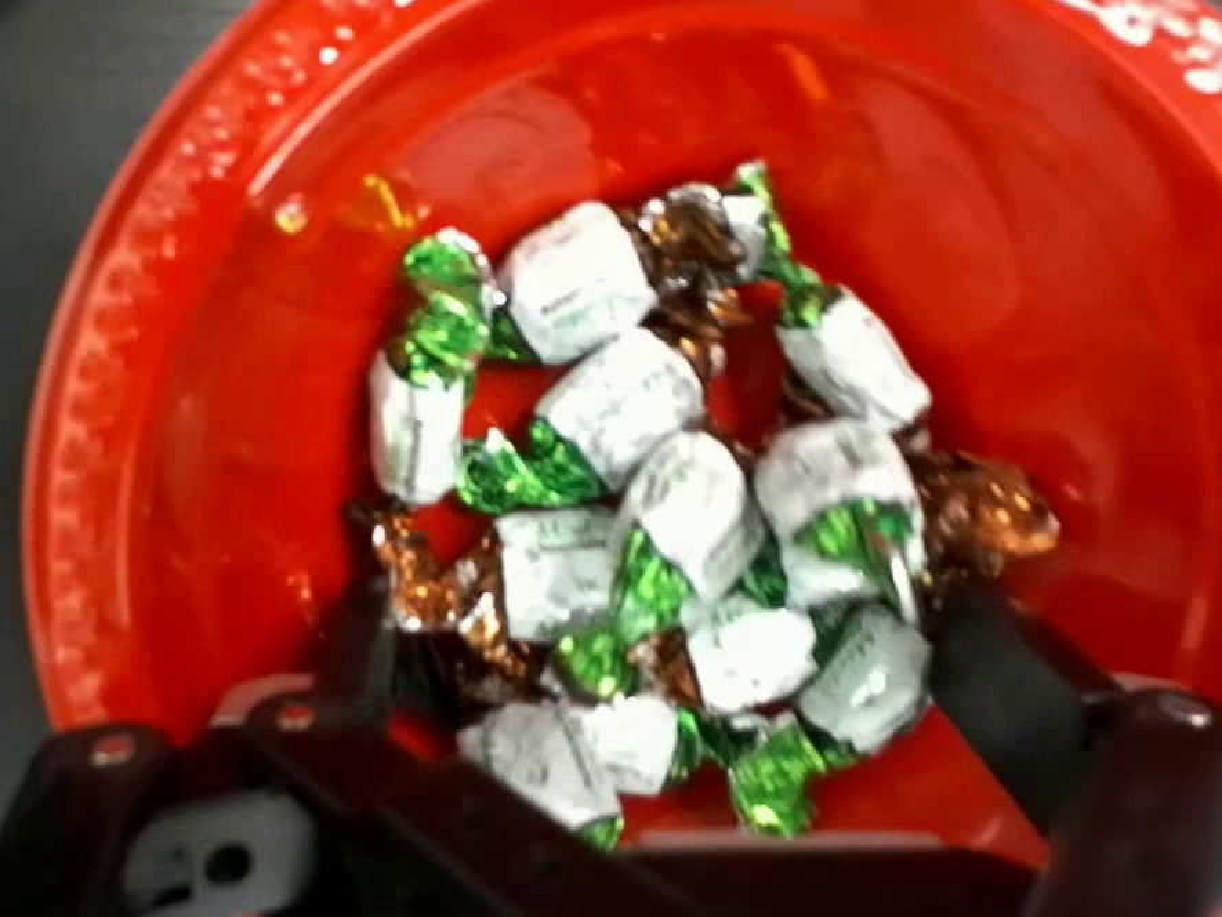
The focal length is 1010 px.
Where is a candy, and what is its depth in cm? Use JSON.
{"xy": [624, 398], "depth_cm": 15.4}
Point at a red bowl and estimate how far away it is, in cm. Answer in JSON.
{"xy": [1054, 163], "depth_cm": 14.1}
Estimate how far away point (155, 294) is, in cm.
11.6
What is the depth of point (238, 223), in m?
0.119
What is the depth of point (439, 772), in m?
0.097
